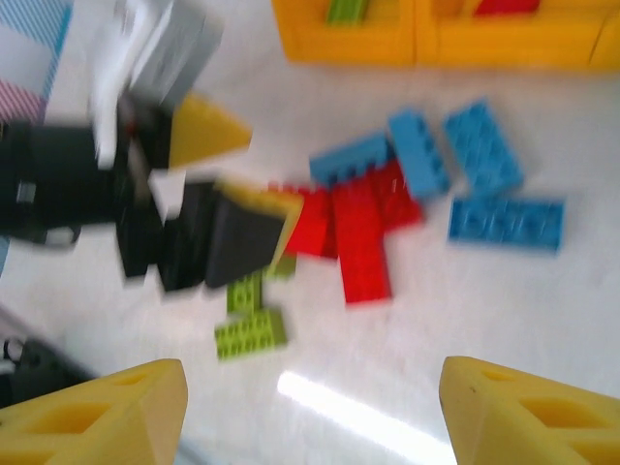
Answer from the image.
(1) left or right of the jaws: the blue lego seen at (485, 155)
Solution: Right
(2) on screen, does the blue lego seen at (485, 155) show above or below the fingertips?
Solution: Above
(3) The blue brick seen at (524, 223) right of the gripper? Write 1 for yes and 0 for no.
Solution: 1
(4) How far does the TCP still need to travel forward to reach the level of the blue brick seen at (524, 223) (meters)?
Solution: 0.14 m
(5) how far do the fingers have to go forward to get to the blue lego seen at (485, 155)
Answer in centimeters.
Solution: 18 cm
